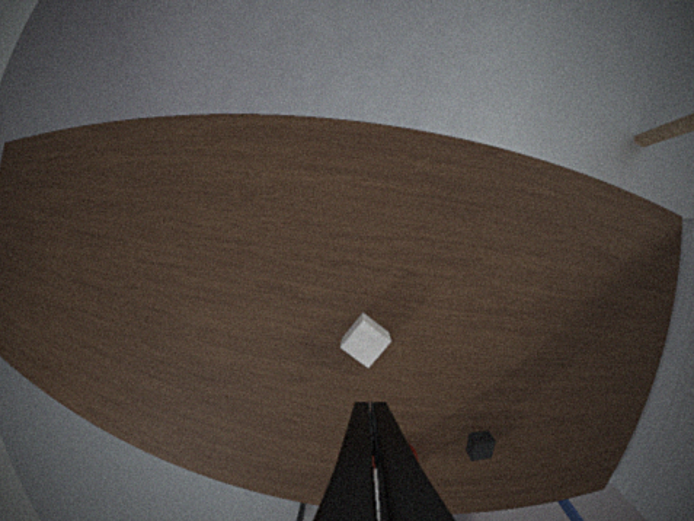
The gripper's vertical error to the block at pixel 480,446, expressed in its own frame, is 22 cm down.
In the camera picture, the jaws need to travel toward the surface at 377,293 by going up.
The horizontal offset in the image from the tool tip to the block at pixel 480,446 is 19 cm right.
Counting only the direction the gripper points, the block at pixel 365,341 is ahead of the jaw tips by 24 cm.
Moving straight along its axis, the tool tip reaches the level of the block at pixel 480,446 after 25 cm.
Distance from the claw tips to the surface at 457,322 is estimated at 32 cm.
